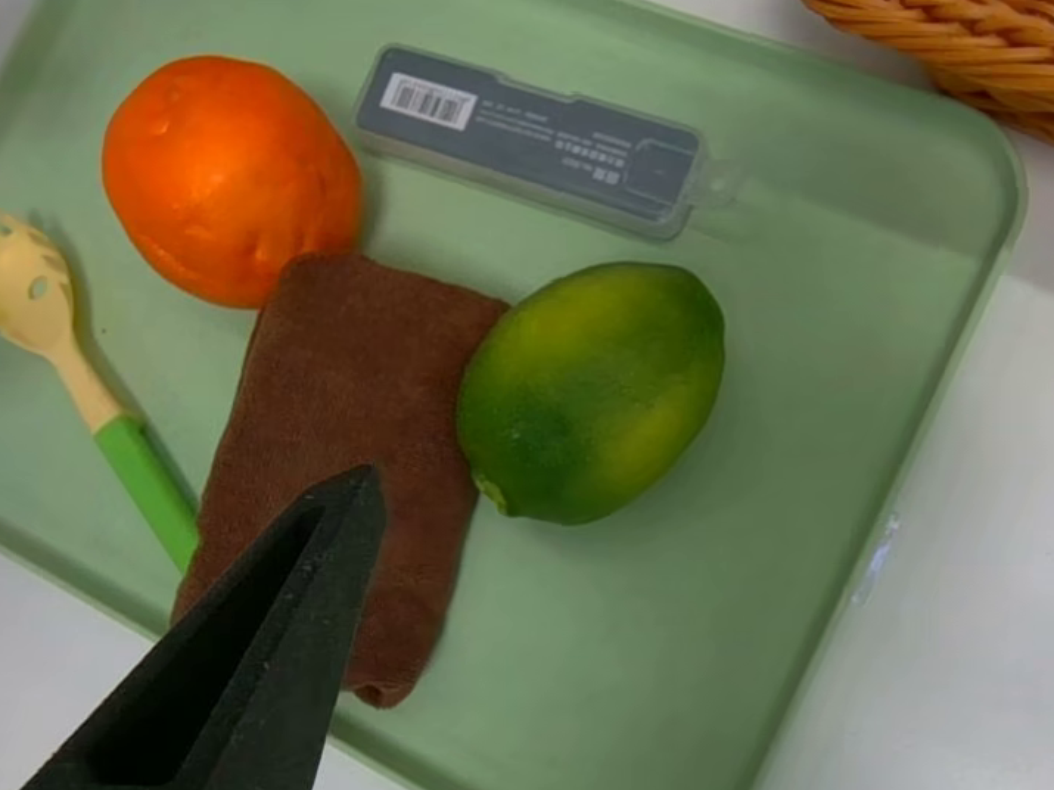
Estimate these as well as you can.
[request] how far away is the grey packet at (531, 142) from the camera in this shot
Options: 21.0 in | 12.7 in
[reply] 12.7 in
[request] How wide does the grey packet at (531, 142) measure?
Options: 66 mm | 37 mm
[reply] 37 mm
